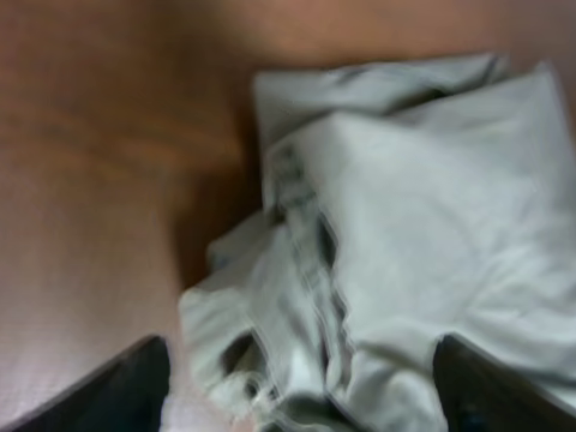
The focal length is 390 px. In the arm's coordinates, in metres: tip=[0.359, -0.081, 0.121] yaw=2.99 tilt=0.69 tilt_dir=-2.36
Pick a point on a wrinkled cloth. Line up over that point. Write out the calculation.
Wrinkled cloth: at (439, 239)
Spot straight below the gripper: (199, 296)
Error right in the picture ~ 0.132 m
Error up in the picture ~ 0.032 m
Picture right, in the arm's axes = (cos(yaw), sin(yaw)) = (cos(2.99), sin(2.99)) = (-0.989, 0.151)
Picture up, in the arm's axes = (-sin(yaw), cos(yaw)) = (-0.151, -0.989)
Move = error right * picture right + error up * picture up = 0.132 * (-0.989, 0.151) + 0.032 * (-0.151, -0.989) = (-0.135, -0.012) m
New position = tip + move = (0.359, -0.081) + (-0.135, -0.012) = (0.224, -0.093) m
Distance to move = sqrt((-0.135)**2 + (-0.012)**2) = 0.136 m
Lined up to begin with (within 0.02 m)? 0.136 >= 0.02, so no
